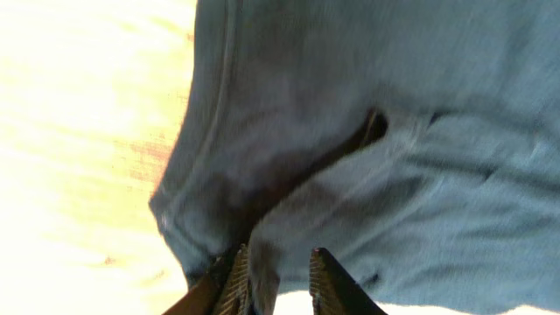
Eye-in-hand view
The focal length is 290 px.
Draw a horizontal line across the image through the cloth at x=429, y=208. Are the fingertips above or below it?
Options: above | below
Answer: below
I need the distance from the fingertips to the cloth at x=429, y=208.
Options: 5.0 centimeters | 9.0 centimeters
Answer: 9.0 centimeters
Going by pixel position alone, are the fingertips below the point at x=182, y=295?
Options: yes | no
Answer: no
